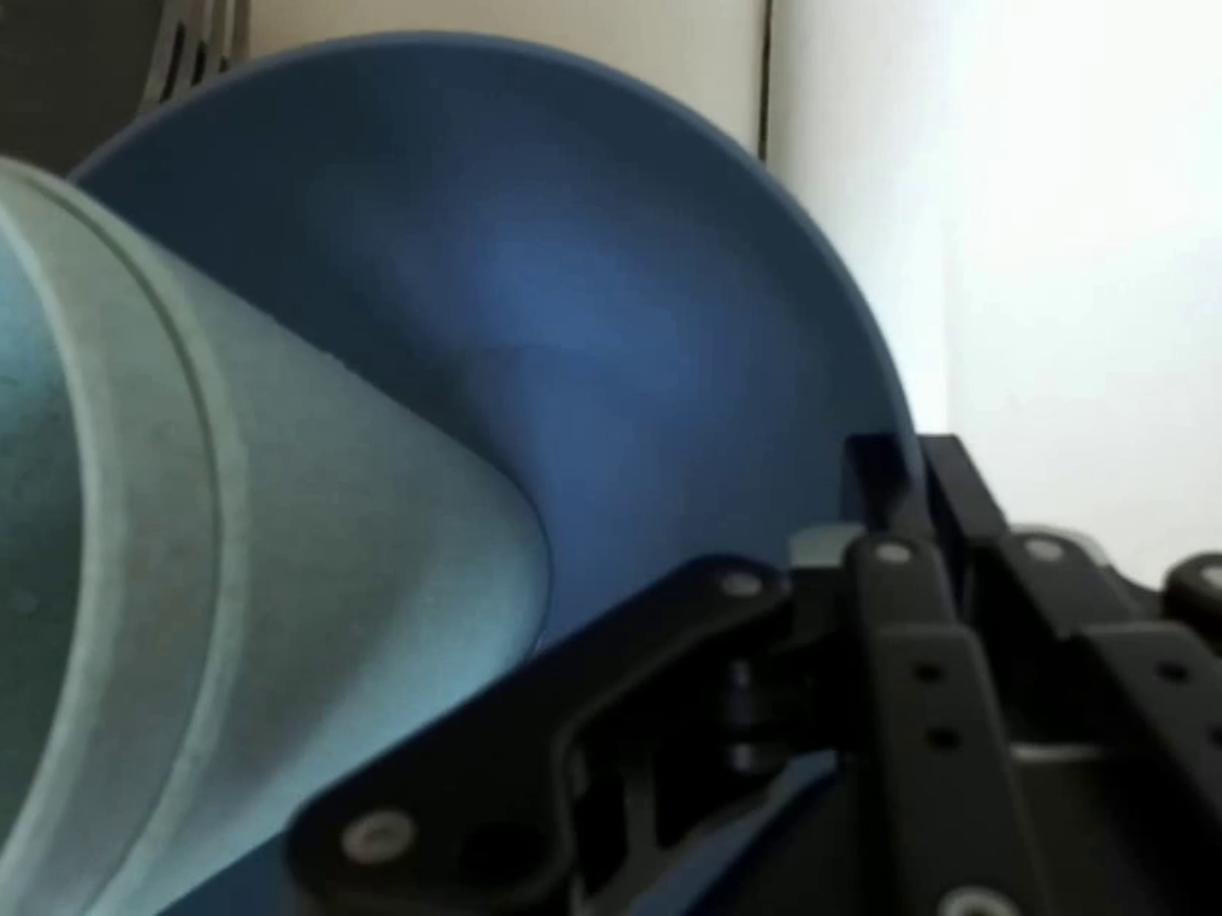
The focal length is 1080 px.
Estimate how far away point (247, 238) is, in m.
0.20
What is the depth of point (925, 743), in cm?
8.8
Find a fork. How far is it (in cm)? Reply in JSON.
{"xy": [201, 42], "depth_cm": 27.7}
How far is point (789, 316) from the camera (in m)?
0.19
